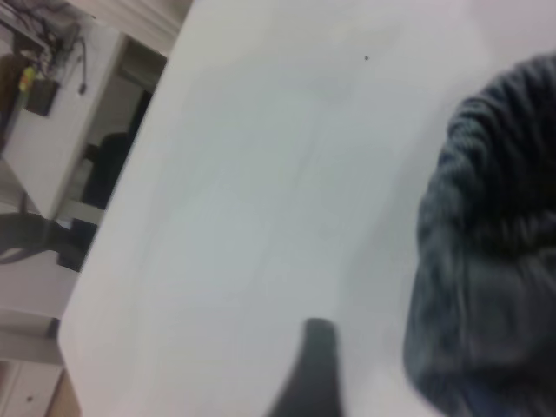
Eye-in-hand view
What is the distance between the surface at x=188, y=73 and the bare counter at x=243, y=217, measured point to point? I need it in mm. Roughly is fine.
Approx. 258mm.
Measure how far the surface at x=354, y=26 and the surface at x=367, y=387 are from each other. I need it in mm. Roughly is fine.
Approx. 257mm.
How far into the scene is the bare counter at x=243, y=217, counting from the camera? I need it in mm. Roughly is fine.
Approx. 433mm.
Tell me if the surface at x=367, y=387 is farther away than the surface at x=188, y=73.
No.
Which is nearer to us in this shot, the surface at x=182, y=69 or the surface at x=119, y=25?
The surface at x=182, y=69.
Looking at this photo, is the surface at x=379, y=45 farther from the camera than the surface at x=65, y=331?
No.
